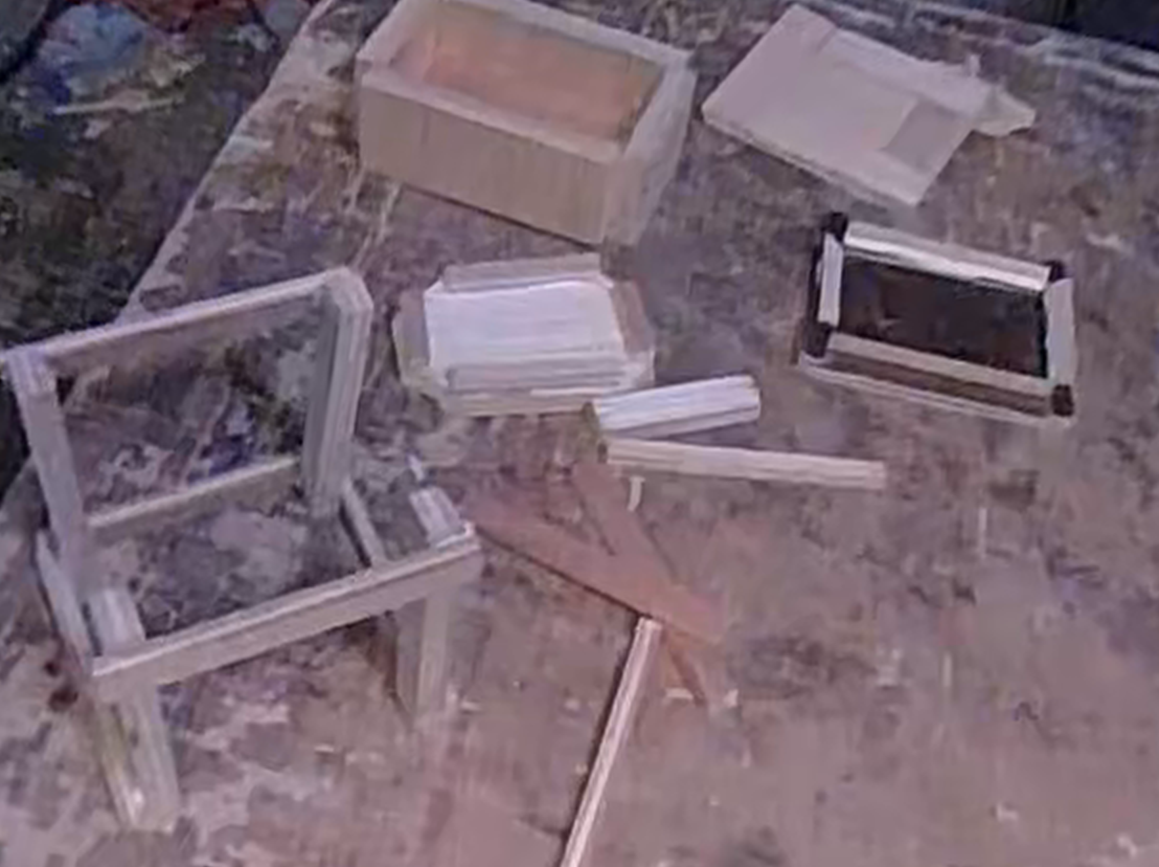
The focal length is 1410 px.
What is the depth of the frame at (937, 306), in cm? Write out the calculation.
Edge pixels: (805, 292), (1077, 350)
Real size ≈ 12.9 cm
Apparent size = √((1077 - 805)² + (350 - 292)²) = 278 px
Distance = focal length · real size / apparent size = 1410 · 12.9 / 278 = 65.4 cm
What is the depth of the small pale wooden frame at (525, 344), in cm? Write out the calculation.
Edge pixels: (396, 349), (649, 325)
Real size ≈ 11.3 cm
Apparent size = √((649 - 396)² + (349 - 325)²) = 254 px
Distance = focal length · real size / apparent size = 1410 · 11.3 / 254 = 62.7 cm
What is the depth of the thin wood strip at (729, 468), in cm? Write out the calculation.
Edge pixels: (604, 453), (888, 475)
Real size ≈ 12.1 cm
Apparent size = √((888 - 604)² + (475 - 453)²) = 285 px
Distance = focal length · real size / apparent size = 1410 · 12.1 / 285 = 59.9 cm
